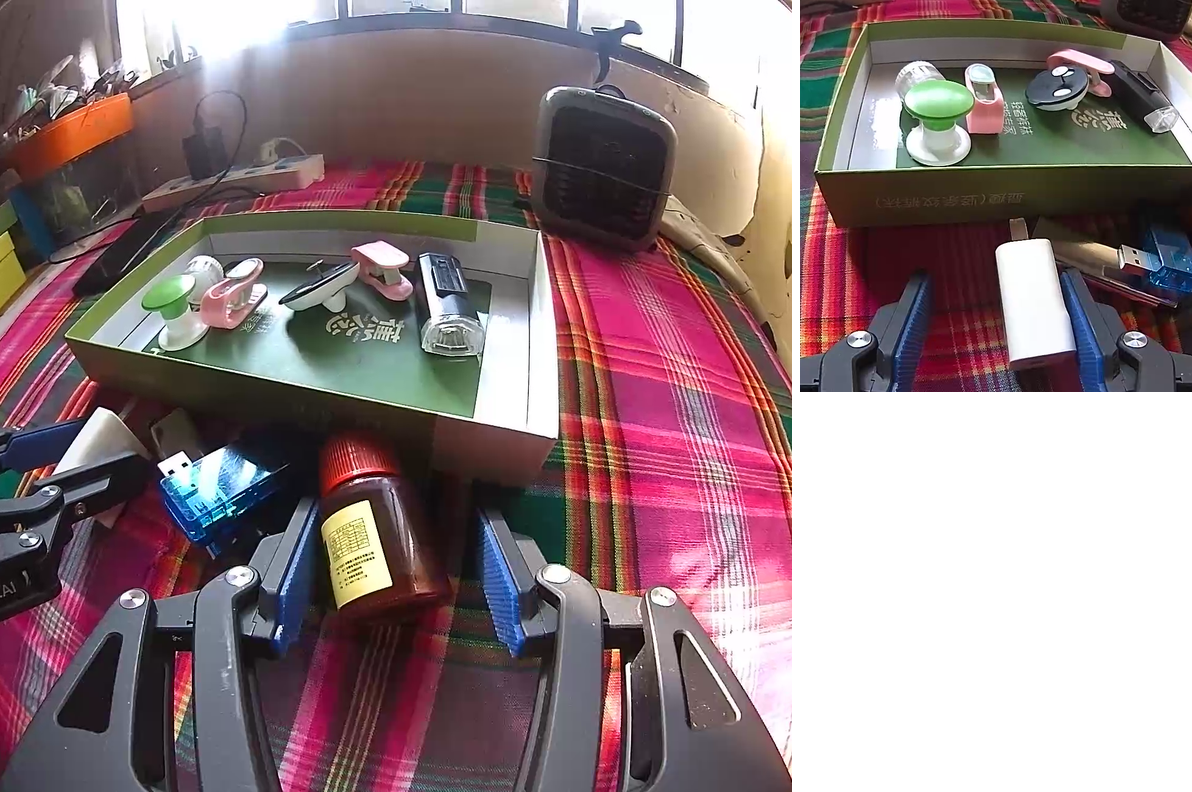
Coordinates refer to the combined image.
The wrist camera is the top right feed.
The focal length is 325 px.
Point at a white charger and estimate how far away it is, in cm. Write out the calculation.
Location: (1032, 299)
Endpoints: (1001, 296), (1060, 289)
Span in the image = sqrt((1060 - 1001)^2 + (296 - 289)^2) = 59 px
Physical span: about 1.9 cm
Depth = focal length * physical span / span in the image = 325 * 1.9 / 59 = 10.5 cm
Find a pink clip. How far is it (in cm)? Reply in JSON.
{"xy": [1086, 62], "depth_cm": 20.5}
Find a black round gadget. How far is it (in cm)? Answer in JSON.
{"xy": [1058, 89], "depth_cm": 18.7}
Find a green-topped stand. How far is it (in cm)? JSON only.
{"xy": [937, 110], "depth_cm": 13.9}
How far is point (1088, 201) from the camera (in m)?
0.143
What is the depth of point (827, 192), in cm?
11.1
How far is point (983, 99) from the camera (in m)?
0.171
